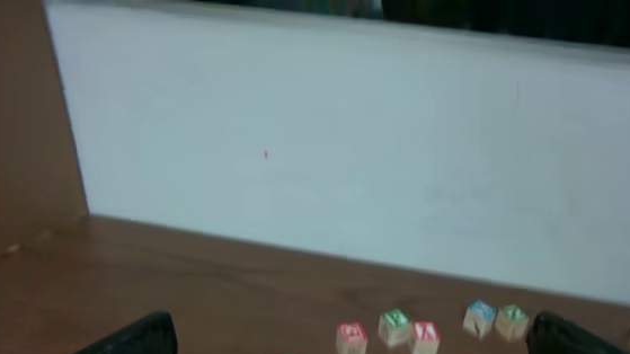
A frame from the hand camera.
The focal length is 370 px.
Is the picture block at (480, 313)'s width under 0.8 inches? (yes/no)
no
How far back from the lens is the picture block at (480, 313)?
19.7 inches
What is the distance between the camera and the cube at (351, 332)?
17.5 inches
